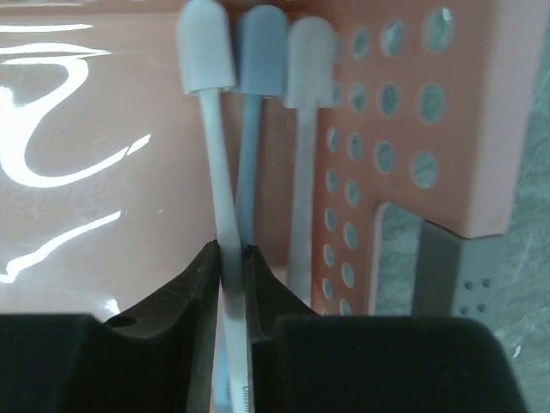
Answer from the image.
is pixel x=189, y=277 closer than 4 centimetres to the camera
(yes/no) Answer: no
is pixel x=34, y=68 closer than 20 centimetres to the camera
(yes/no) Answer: yes
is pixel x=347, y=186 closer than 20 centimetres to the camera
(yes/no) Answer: yes
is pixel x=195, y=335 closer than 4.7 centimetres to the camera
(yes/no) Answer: no
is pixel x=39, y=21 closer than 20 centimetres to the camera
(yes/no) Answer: yes
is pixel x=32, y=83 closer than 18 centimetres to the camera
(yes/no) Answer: yes
